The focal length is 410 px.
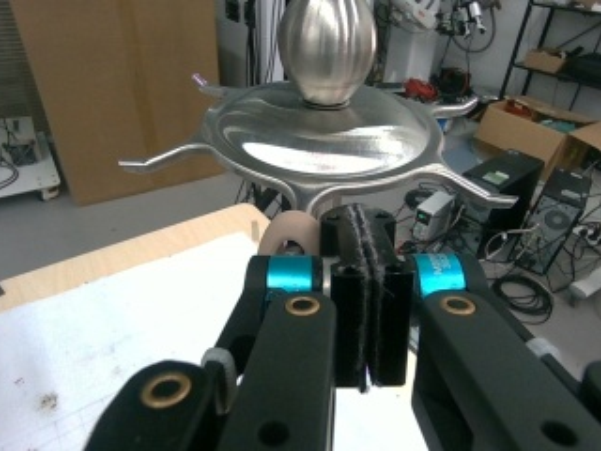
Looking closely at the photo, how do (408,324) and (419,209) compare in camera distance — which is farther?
(419,209)

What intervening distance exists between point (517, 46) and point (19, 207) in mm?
3013

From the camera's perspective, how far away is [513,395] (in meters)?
0.05

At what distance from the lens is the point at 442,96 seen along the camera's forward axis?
109.85 inches

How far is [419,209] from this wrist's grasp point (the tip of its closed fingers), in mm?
1673

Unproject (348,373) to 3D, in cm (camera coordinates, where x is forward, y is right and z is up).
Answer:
(8.7, 1.0, -3.2)

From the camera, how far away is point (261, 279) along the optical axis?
0.09 meters

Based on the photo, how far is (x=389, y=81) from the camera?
2.84 meters

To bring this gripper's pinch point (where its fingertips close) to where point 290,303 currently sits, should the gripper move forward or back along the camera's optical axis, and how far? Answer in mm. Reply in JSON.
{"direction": "back", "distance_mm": 40}

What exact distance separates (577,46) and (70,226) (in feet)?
9.97

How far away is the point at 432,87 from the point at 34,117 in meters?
2.45

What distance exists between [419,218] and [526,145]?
3.217 ft

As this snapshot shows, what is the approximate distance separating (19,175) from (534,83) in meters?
3.07

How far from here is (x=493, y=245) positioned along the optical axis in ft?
5.37

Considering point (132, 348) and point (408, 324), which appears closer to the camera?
point (408, 324)

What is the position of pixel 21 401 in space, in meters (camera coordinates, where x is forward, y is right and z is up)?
(0.466, -0.313, -0.198)

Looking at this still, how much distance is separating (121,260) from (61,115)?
1325 mm

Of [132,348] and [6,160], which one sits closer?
[132,348]

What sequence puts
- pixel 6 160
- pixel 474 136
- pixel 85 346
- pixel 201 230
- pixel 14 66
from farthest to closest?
pixel 474 136
pixel 14 66
pixel 6 160
pixel 201 230
pixel 85 346

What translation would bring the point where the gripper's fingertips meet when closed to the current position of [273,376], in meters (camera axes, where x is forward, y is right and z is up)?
(-0.057, -0.016, -0.014)

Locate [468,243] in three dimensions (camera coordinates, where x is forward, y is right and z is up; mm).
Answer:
(1653, 691, -73)

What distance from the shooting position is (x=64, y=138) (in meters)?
1.74

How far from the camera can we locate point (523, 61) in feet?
8.45

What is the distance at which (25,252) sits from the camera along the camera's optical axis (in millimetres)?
1609

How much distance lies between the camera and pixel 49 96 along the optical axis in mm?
1635

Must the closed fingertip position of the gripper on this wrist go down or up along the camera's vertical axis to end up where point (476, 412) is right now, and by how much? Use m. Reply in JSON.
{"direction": "down", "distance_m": 0.019}

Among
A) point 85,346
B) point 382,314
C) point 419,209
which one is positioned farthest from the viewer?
point 419,209
